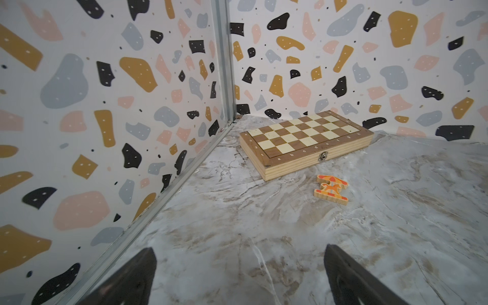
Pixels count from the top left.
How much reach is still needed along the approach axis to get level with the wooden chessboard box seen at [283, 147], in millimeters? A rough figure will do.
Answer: 225 millimeters
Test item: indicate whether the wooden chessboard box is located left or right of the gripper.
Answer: right
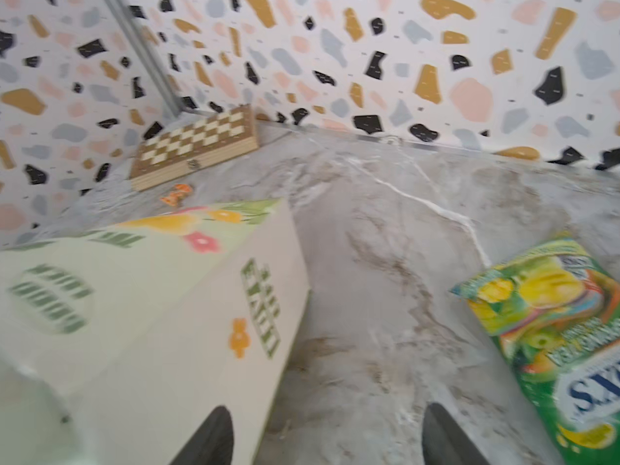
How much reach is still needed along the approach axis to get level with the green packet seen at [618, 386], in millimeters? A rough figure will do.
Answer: 108 millimeters
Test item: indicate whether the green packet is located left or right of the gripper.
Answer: right
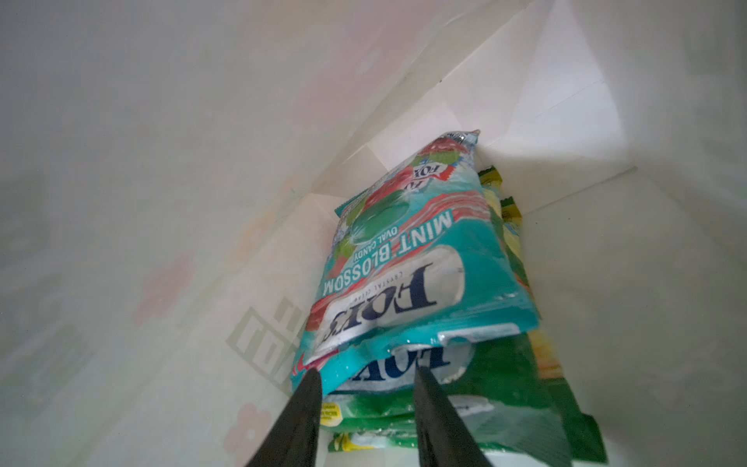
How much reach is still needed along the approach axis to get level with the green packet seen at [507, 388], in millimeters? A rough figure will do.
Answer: 5 millimeters
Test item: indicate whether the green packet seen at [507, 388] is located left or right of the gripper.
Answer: right
